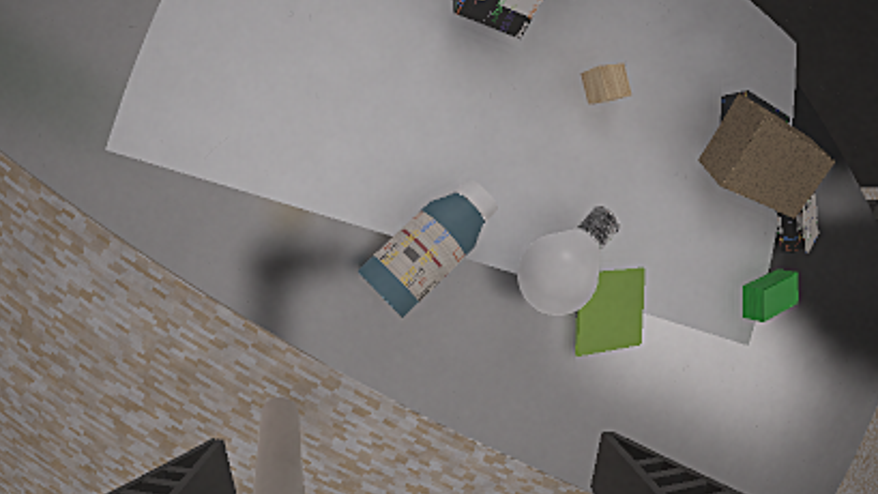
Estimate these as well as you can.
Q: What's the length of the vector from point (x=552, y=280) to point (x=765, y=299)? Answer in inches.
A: 11.0in
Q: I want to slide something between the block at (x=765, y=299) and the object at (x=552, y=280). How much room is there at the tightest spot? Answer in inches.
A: 8.3in
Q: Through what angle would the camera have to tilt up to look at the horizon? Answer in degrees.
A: 72 deg
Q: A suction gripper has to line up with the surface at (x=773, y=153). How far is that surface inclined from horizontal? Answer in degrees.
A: 38 deg
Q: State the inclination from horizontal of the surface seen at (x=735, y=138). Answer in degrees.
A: 90 deg
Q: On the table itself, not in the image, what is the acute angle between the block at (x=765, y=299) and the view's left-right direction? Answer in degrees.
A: 11 deg
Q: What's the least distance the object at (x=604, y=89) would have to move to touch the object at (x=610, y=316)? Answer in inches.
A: 5.4in
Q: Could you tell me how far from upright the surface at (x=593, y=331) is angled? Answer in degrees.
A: 90 deg
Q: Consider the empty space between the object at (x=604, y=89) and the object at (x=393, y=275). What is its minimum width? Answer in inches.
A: 5.1in
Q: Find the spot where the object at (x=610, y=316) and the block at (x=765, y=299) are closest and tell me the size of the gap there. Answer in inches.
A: 5.8in
